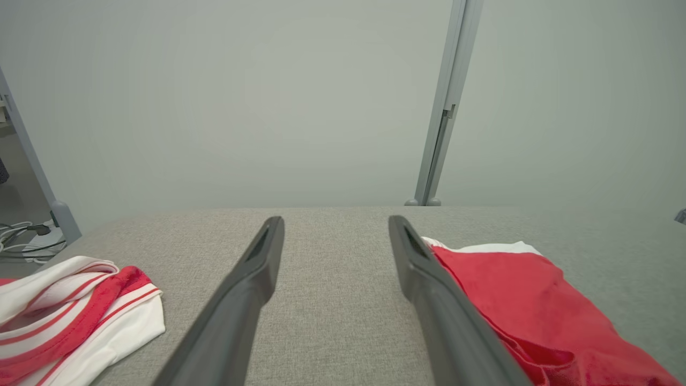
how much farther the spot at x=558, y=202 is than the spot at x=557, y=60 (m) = 0.196
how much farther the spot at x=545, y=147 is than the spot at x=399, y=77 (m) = 0.120
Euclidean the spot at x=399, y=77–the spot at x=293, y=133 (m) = 0.279
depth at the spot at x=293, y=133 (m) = 0.640
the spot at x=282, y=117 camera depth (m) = 0.621
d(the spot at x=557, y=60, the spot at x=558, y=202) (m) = 0.427
